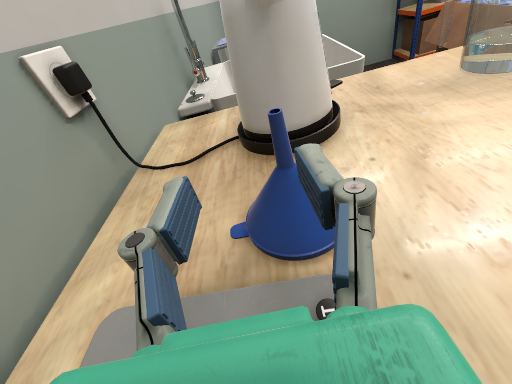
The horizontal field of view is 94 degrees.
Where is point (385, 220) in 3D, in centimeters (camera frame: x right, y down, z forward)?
(12.9, 2.8, 23.9)

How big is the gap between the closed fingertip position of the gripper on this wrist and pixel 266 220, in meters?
0.12

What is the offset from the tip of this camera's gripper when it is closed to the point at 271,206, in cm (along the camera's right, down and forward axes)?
(2.0, 1.6, 10.5)

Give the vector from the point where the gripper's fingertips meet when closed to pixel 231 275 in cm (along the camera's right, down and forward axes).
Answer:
(-1.8, 8.3, 10.8)

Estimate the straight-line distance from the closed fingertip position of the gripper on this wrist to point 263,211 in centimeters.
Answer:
11.6

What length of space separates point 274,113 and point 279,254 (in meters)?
0.13

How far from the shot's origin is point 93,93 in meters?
0.42

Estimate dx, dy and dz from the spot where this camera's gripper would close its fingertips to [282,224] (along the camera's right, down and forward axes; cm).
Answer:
(3.0, 3.2, 10.0)

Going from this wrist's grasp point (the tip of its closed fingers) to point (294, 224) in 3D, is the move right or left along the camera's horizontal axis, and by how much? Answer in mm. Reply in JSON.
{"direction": "right", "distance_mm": 41}

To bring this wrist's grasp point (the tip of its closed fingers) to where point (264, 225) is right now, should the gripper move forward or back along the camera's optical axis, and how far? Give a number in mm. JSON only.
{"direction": "forward", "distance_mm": 112}

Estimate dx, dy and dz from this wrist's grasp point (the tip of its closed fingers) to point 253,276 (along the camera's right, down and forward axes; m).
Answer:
(0.003, 0.082, 0.101)

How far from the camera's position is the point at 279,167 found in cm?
22.2

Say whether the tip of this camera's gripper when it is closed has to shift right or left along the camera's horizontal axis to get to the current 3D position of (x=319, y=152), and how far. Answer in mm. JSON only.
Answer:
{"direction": "right", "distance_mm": 36}

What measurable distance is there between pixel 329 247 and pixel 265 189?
8.2cm

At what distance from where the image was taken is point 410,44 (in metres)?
2.81

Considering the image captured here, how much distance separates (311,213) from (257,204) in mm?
59

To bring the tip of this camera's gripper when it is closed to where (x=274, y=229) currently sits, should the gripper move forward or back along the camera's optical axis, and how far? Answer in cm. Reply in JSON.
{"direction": "forward", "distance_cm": 10.4}

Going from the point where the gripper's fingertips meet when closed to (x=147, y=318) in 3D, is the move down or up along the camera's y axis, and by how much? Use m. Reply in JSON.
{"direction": "down", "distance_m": 0.037}

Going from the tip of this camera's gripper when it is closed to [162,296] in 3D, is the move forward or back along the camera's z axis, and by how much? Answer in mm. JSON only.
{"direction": "back", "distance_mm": 53}

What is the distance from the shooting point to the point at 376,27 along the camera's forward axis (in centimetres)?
290.1
